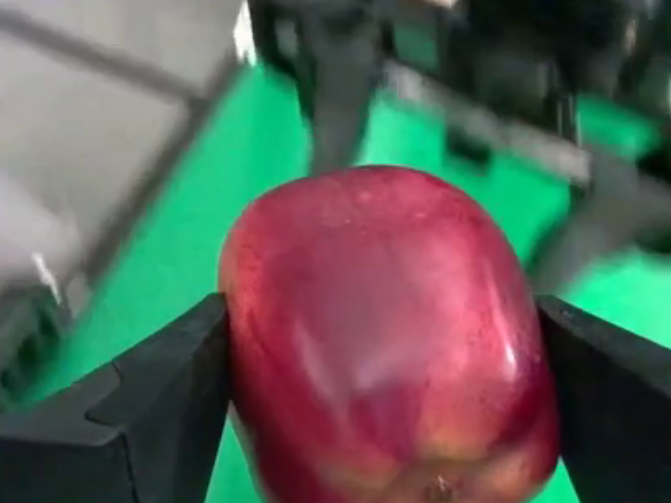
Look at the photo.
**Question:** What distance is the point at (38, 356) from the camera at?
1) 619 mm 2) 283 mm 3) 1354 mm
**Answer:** 2)

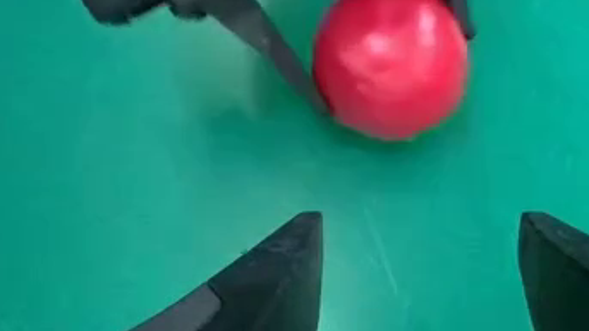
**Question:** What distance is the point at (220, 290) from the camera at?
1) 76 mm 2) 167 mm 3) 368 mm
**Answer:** 1)

